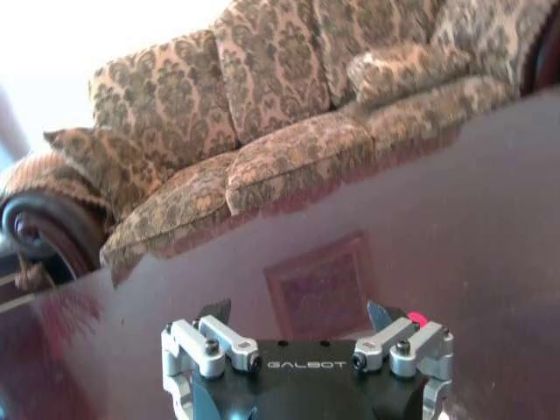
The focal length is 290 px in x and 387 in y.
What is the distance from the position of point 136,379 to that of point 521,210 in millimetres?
574

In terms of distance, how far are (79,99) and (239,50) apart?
115.1 centimetres

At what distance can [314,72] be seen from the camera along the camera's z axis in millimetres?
1553

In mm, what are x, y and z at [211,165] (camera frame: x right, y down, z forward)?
(-353, -189, 1418)

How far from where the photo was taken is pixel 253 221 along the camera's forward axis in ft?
2.21

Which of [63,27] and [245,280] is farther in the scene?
[63,27]

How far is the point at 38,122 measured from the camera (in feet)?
6.19

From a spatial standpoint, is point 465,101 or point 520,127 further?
point 465,101

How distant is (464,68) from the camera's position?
3.710 ft

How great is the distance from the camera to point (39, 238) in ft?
3.65

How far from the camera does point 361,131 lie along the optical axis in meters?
1.07

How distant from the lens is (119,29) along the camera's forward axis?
1760mm

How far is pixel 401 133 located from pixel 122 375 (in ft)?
3.24

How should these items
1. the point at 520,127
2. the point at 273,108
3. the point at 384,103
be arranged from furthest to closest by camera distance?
the point at 273,108
the point at 384,103
the point at 520,127

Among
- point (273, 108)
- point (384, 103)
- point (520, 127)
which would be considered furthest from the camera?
point (273, 108)

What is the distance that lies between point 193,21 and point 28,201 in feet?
3.90

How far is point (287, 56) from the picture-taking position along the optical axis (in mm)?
1542

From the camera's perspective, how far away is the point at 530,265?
0.33m

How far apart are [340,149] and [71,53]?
1.82 meters

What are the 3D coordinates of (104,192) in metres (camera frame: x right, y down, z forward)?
(-0.752, -0.075, 1.199)

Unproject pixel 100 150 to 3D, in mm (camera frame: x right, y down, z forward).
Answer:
(-783, -212, 1218)

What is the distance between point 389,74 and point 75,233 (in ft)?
4.47

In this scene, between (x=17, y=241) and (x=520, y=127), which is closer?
(x=520, y=127)
